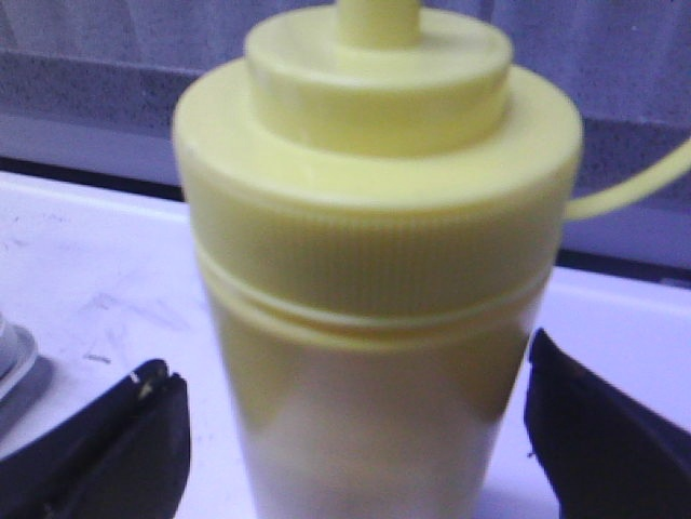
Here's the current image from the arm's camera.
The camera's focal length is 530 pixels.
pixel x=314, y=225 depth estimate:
2.8 in
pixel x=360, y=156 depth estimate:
3.0 in
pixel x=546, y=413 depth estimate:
4.1 in
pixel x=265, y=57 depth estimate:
3.1 in
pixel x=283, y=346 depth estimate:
3.4 in
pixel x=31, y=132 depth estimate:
14.5 in
